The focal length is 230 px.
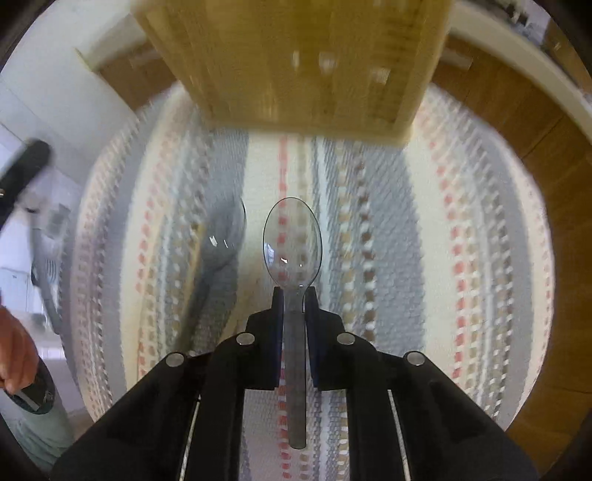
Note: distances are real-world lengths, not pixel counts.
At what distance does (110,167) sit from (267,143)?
8.31 inches

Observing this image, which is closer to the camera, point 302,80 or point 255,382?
point 255,382

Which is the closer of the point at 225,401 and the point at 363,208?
the point at 225,401

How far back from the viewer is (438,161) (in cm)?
14.7

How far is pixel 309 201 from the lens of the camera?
15.3 centimetres

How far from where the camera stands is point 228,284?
146 millimetres

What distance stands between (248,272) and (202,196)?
0.237ft

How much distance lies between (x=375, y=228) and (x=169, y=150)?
0.199 meters

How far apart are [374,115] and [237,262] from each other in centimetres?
13.8

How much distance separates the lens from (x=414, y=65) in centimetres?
8.4

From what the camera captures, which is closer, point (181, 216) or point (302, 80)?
point (302, 80)

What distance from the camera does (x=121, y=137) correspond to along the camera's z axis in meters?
0.214

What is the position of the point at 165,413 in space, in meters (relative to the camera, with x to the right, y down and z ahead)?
(-0.037, 0.049, 0.043)

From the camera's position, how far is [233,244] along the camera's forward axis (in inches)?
6.01

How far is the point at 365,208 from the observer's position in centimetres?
14.6

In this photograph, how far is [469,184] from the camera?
13.8 centimetres

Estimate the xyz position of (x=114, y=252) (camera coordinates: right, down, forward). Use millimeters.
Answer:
(-175, 11, 169)
